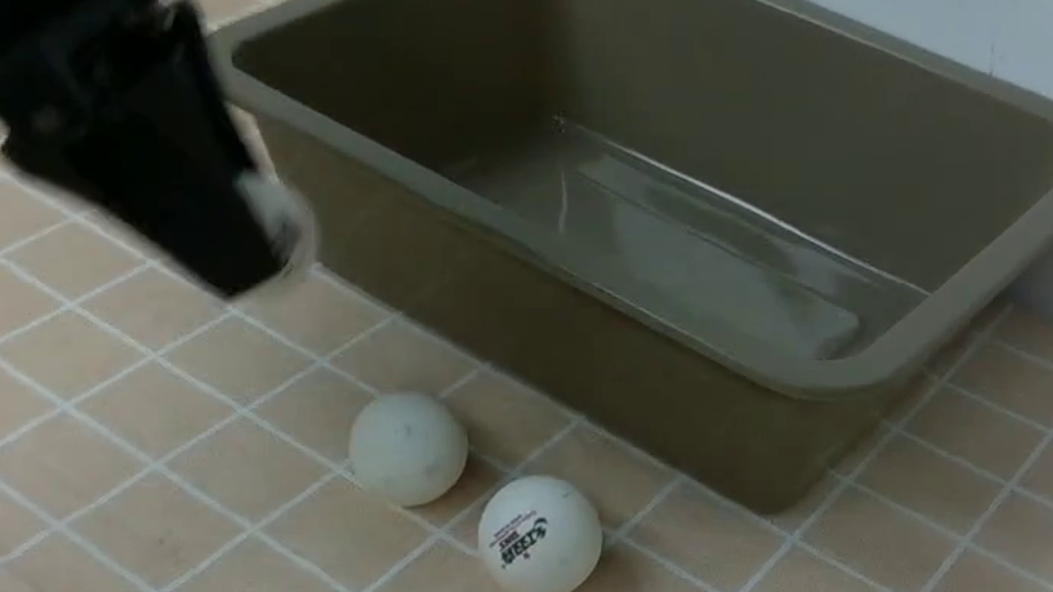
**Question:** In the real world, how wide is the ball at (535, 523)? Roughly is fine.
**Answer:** 4 cm.

